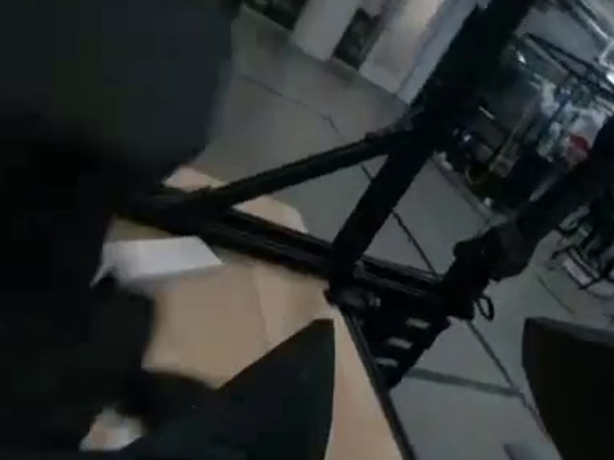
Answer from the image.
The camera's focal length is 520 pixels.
### Estimate, in the real 3D scene, the distance from the spot at pixel (101, 306) to the spot at pixel (87, 305).
0.4 cm

### What's the distance from my viewpoint to the spot at pixel (101, 306)?
15.2 cm

### Compute the norm of the vector from the spot at pixel (478, 247) to the spot at pixel (345, 390).
36.8 cm

### I'd like the distance from the camera to the spot at pixel (593, 451).
7.7 cm

